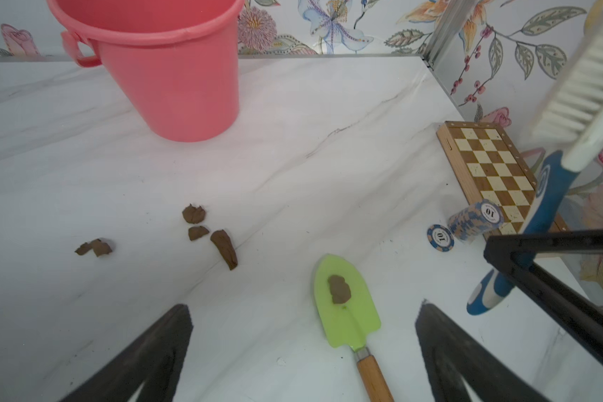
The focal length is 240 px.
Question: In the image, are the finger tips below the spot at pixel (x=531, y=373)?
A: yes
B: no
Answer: B: no

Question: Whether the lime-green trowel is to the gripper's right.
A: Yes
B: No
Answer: A: Yes

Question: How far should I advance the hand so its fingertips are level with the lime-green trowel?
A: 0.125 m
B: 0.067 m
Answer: A: 0.125 m

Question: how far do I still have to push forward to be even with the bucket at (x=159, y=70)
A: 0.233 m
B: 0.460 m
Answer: A: 0.233 m

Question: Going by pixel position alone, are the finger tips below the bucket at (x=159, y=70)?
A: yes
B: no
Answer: A: yes

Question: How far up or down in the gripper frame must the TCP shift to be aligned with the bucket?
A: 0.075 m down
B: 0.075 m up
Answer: B: 0.075 m up

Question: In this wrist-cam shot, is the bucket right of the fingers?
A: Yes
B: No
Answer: B: No

